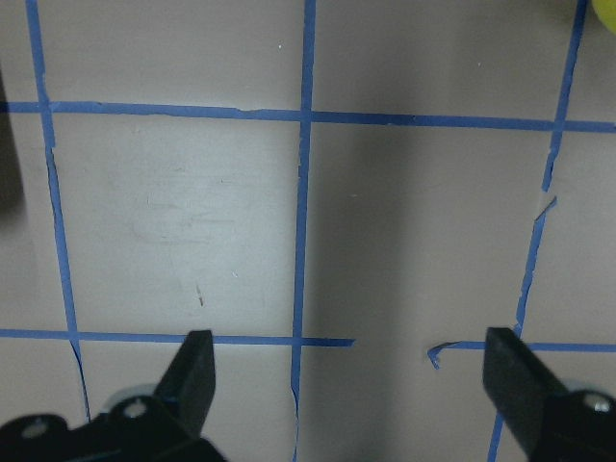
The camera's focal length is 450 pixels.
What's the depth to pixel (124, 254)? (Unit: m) 0.459 m
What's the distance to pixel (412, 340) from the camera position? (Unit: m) 0.494 m
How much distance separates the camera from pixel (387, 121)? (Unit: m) 0.423 m
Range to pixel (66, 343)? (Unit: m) 0.489 m
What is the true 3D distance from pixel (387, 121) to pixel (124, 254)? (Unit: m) 0.294 m
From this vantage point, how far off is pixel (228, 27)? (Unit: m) 0.397 m
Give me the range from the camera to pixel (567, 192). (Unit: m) 0.446 m
